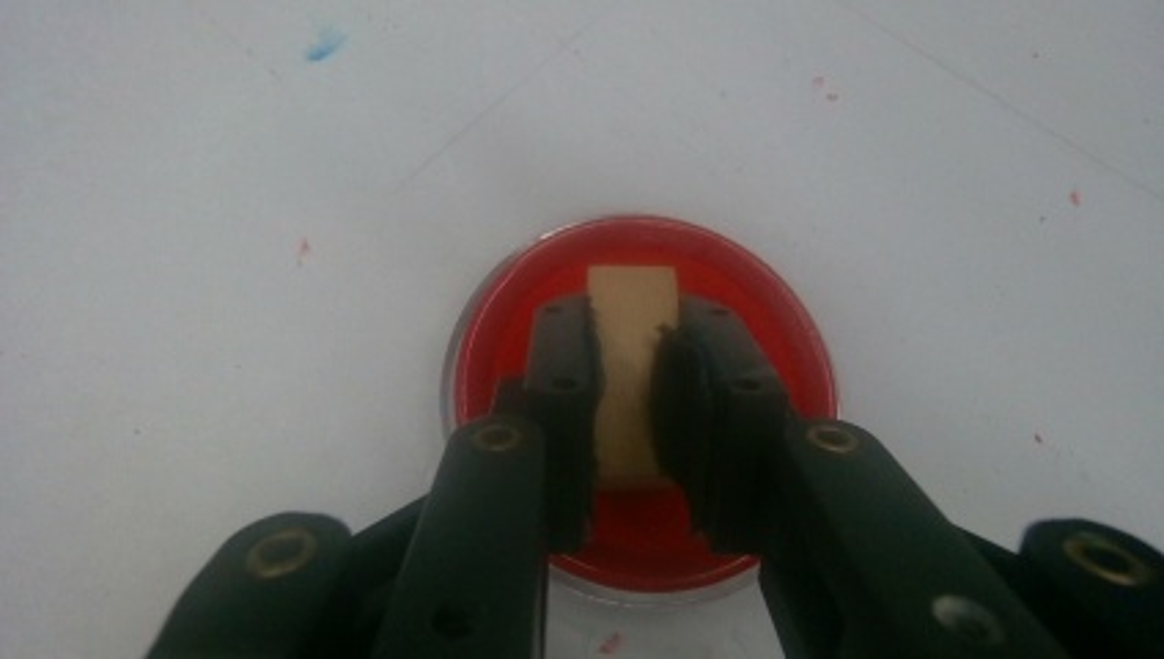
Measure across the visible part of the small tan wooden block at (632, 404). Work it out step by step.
Real span: about 3.5 cm
Opposite edges: (632, 267), (632, 487)
Span in pixels = 487 - 267 = 220 px
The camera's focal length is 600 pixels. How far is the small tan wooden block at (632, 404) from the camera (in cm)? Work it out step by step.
Depth = focal length * real span / span in pixels = 600 * 3.5 / 220 = 9.5 cm
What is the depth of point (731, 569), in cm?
10.6
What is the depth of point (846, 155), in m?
0.16
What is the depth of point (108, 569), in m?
0.11
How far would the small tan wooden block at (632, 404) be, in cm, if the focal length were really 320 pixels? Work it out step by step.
Depth = focal length * real span / span in pixels = 320 * 3.5 / 220 = 5.1 cm
